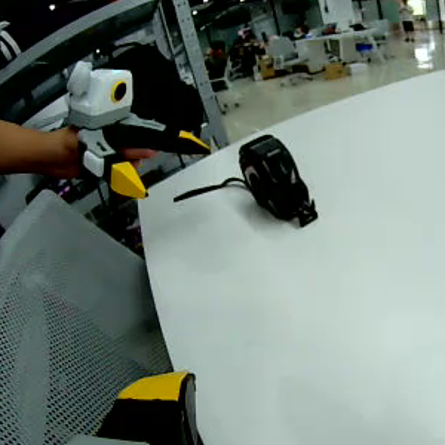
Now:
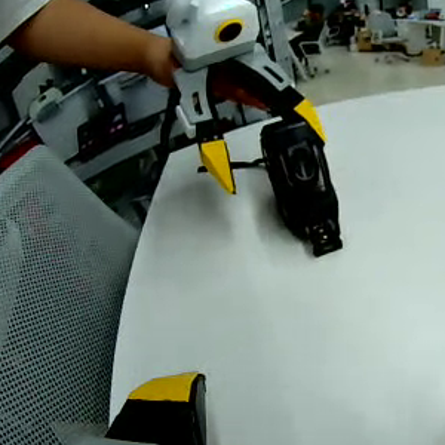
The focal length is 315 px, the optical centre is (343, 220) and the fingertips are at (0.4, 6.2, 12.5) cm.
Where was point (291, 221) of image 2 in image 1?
[278, 210]
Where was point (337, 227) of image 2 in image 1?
[311, 204]
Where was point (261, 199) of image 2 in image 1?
[244, 205]
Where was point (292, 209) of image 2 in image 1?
[277, 200]
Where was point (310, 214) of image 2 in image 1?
[293, 200]
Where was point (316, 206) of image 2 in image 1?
[295, 193]
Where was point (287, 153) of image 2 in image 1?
[267, 158]
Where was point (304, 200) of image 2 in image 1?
[286, 191]
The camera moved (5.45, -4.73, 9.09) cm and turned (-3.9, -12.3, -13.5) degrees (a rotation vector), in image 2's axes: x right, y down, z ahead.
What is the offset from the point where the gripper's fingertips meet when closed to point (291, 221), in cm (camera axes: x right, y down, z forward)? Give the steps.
Match in image 1: (278, 210)
Lens distortion: small
Without the rotation = (278, 210) rotated by (3.9, 12.3, 13.5) degrees = (352, 182)
Parallax in x = 352 - 291 = 61 px
Pixels from centre = 352 - 343 = 9 px
Depth = (focal length * move right - pixels from centre * move ahead) / parallax = (315 * 5.45 - 9 * 9.09) / 61 = (1716.75 - 81.81) / 61 = 1634.94 / 61 = 26.8 cm
Right of the camera = (x - centre x) * depth / focal length = (291 - 343) * 26.8 / 315 = -4.4 cm
Down from the camera = (y - centre y) * depth / focal length = (221 - 220) * 26.8 / 315 = 0.1 cm
From the fingertips = (right, down, depth) - fingertips = (-4.4, 0.1, 26.8) - (0.4, 6.2, 12.5) = (-4.8, -6.1, 14.3) cm
Between the fingers? no
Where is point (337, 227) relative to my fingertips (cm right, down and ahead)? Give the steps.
Match in image 1: (311, 204)
Lens distortion: small
Without the rotation = (311, 204) rotated by (3.9, 12.3, 13.5) degrees = (386, 183)
Parallax in x = 386 - 337 = 49 px
Pixels from centre = 386 - 343 = 43 px
Depth = (focal length * move right - pixels from centre * move ahead) / parallax = (315 * 5.45 - 43 * 9.09) / 49 = (1716.75 - 390.87) / 49 = 1325.88 / 49 = 27.1 cm
Right of the camera = (x - centre x) * depth / focal length = (337 - 343) * 27.1 / 315 = -0.5 cm
Down from the camera = (y - centre y) * depth / focal length = (227 - 220) * 27.1 / 315 = 0.6 cm
From the fingertips = (right, down, depth) - fingertips = (-0.5, 0.6, 27.1) - (0.4, 6.2, 12.5) = (-0.9, -5.6, 14.6) cm
Between the fingers? no
